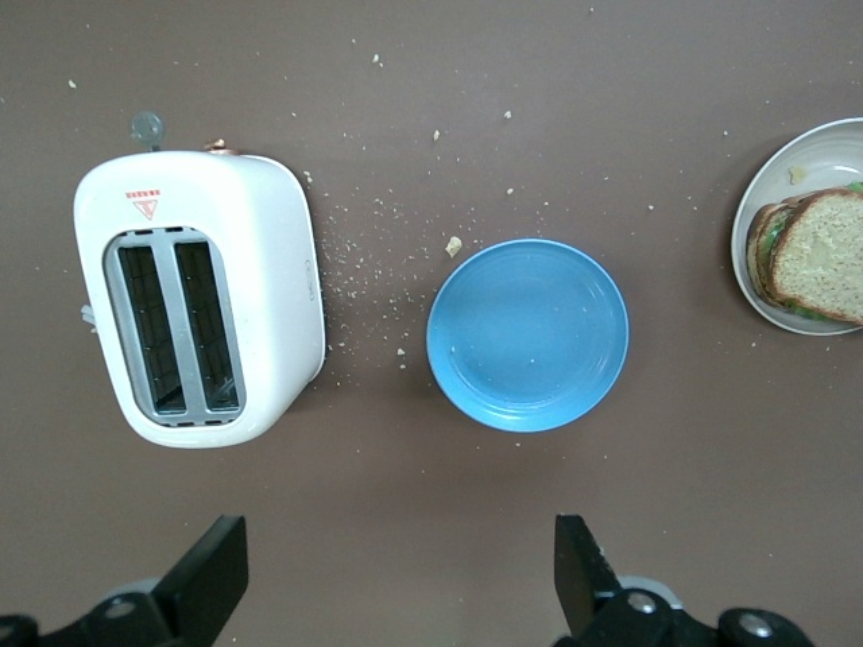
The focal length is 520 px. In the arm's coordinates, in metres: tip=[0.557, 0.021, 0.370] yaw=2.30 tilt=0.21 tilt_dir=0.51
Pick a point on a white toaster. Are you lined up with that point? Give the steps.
White toaster: pixel (196, 243)
Going straight down, the gripper lands at: (441, 288)
Gap right in the image: about -0.173 m
Gap up in the image: about 0.062 m
Image right, in the arm's axes = (cos(yaw), sin(yaw)) = (cos(2.30), sin(2.30)) = (-0.666, 0.746)
Image up, in the arm's axes = (-sin(yaw), cos(yaw)) = (-0.746, -0.666)
Move = gap right * image right + gap up * image up = -0.173 * (-0.666, 0.746) + 0.062 * (-0.746, -0.666) = (0.069, -0.170) m
New position = tip + move = (0.557, 0.021) + (0.069, -0.170) = (0.626, -0.149) m
Distance to move = sqrt(0.069^2 + (-0.170)^2) = 0.183 m
Lined up (within 0.02 m)? 0.183 >= 0.02, so no
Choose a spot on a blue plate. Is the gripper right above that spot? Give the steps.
Blue plate: pixel (529, 324)
Going straight down, the gripper lands at: (441, 288)
Gap right in the image: about 0.087 m
Gap up in the image: about -0.043 m
Image right, in the arm's axes = (cos(yaw), sin(yaw)) = (cos(2.30), sin(2.30)) = (-0.666, 0.746)
Image up, in the arm's axes = (-sin(yaw), cos(yaw)) = (-0.746, -0.666)
Move = gap right * image right + gap up * image up = 0.087 * (-0.666, 0.746) + (-0.043) * (-0.746, -0.666) = (-0.026, 0.094) m
New position = tip + move = (0.557, 0.021) + (-0.026, 0.094) = (0.531, 0.115) m
Distance to move = sqrt((-0.026)^2 + 0.094^2) = 0.098 m
Lined up (within 0.02 m)? 0.098 >= 0.02, so no
